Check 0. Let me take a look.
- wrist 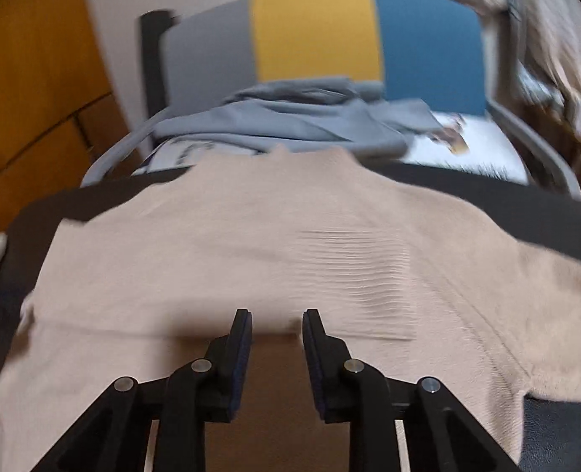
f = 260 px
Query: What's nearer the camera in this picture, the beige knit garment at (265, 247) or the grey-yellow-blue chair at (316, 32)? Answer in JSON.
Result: {"result": "beige knit garment"}
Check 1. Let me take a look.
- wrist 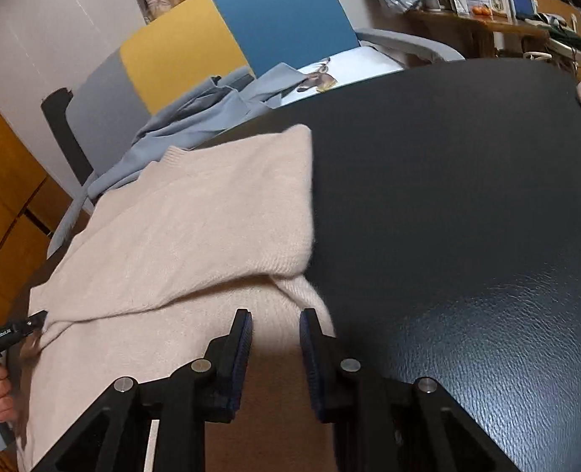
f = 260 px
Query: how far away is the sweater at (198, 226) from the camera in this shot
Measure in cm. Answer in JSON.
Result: {"result_cm": 18.7}
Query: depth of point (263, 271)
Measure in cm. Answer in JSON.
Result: {"result_cm": 13.7}
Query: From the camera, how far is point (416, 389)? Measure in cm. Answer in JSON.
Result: {"result_cm": 6.4}
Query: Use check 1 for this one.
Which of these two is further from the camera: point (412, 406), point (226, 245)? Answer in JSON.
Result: {"result": "point (226, 245)"}
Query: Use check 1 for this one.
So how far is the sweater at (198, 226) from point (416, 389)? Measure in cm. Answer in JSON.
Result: {"result_cm": 17.4}
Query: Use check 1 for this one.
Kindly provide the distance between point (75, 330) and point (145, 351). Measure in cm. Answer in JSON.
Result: {"result_cm": 12.5}
